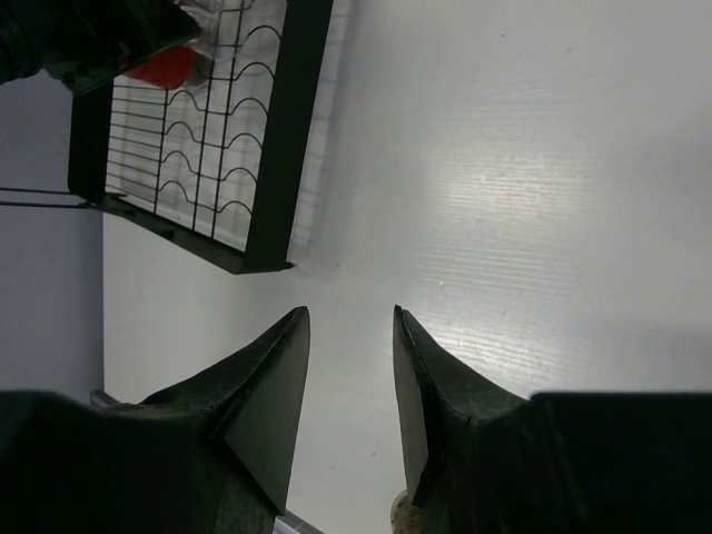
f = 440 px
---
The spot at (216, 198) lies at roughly 48.7 cm from the camera.
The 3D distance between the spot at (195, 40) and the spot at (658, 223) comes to 45.8 cm.
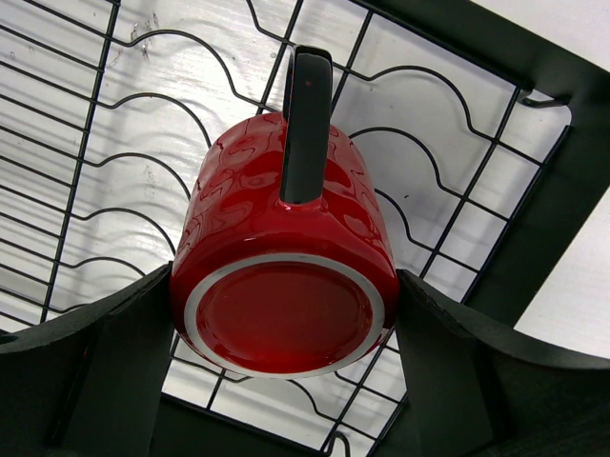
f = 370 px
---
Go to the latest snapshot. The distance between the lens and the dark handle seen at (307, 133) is 11.2 cm.
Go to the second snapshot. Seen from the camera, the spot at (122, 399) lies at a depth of 9.7 cm.
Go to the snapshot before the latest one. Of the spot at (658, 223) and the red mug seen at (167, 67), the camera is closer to the spot at (658, 223).
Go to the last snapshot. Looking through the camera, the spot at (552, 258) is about 17.7 cm away.
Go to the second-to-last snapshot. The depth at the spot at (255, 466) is 8.3 cm.
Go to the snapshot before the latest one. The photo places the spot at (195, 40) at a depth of 45.6 cm.
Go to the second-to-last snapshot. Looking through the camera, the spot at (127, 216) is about 51.5 cm away.
